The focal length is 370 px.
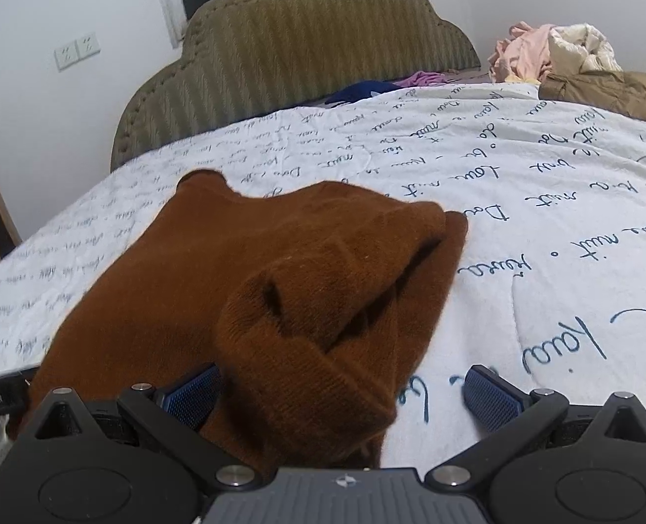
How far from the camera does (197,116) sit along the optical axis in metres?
1.244

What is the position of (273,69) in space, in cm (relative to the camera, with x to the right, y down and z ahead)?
(-20.8, -78.0, 133.4)

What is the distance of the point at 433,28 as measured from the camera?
167.9cm

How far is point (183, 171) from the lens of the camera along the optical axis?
563 millimetres

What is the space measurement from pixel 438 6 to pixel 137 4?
160.6 centimetres

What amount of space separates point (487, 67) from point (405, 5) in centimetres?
74.8

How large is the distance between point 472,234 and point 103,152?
1.332 m

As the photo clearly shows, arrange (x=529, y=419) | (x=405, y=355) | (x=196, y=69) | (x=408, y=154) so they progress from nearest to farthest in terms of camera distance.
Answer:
(x=529, y=419) < (x=405, y=355) < (x=408, y=154) < (x=196, y=69)

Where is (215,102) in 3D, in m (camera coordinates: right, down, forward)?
(-0.413, -0.609, 1.262)

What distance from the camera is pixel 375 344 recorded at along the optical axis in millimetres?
117

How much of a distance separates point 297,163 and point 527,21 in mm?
2069

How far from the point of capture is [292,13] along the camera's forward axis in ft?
4.191

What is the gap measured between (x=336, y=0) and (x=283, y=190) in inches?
58.20

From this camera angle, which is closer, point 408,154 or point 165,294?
point 165,294

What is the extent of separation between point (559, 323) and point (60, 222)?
66.8 cm

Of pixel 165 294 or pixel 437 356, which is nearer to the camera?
pixel 437 356

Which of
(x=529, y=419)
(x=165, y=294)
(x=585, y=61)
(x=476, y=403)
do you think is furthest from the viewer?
(x=585, y=61)

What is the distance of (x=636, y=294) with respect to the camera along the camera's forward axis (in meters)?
0.131

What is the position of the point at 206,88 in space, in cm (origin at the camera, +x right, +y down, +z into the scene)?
(-44.3, -65.5, 122.4)

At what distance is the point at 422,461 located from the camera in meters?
0.105

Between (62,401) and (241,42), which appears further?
(241,42)

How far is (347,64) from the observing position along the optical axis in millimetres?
1497

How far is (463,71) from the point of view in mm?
1886
